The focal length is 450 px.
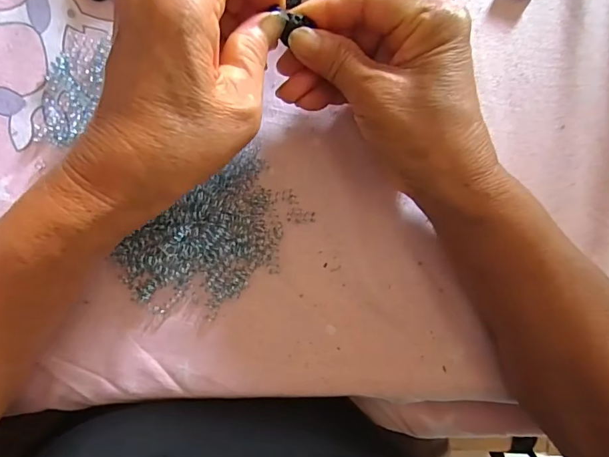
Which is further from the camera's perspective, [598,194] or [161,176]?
[598,194]

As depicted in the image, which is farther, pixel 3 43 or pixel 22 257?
pixel 3 43

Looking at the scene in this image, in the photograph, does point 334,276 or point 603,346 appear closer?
point 603,346

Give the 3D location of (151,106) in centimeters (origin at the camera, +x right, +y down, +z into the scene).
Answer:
(-6.2, -4.9, 18.0)

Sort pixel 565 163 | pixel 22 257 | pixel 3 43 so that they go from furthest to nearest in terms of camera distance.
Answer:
pixel 565 163 > pixel 3 43 > pixel 22 257

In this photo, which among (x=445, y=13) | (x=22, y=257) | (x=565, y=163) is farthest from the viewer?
(x=565, y=163)

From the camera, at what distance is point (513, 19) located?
12.02 inches

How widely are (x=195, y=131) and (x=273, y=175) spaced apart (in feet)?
0.315

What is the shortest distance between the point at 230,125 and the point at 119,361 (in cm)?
16.4

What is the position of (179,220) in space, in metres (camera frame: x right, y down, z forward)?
(-0.075, -0.005, 0.263)

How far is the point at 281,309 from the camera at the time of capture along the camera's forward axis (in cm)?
27.7

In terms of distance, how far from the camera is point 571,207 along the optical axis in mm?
304

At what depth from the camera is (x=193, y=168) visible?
0.194m

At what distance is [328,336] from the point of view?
281 millimetres

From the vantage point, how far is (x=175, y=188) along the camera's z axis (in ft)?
0.640

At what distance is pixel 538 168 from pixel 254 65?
0.204 m

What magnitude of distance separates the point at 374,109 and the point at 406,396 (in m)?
0.181

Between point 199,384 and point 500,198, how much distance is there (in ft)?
0.657

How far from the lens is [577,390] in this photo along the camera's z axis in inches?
9.53

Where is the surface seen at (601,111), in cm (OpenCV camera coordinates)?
(19.5, -7.6, 30.5)

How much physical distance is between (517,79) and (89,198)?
10.70 inches

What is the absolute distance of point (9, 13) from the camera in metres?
0.265

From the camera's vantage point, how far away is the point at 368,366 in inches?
11.13
